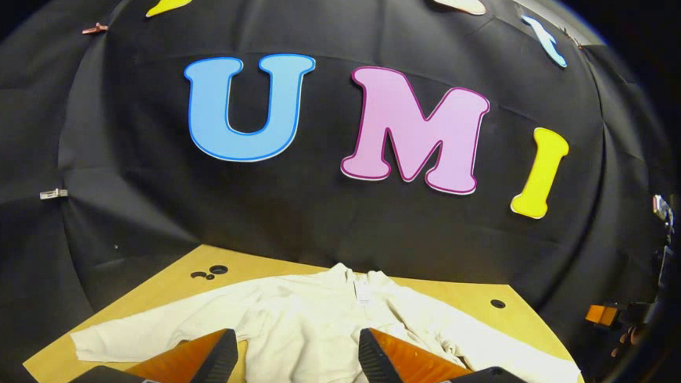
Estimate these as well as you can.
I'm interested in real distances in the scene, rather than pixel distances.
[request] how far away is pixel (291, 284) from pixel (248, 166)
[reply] 0.367 meters
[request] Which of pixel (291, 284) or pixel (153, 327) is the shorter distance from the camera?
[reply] pixel (153, 327)
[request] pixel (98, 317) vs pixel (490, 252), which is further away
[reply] pixel (490, 252)
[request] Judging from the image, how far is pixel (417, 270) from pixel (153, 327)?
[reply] 0.701 meters
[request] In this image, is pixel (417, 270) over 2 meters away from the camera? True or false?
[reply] false
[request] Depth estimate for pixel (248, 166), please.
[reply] 0.607 meters
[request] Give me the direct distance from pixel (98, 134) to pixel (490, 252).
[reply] 1.314 meters
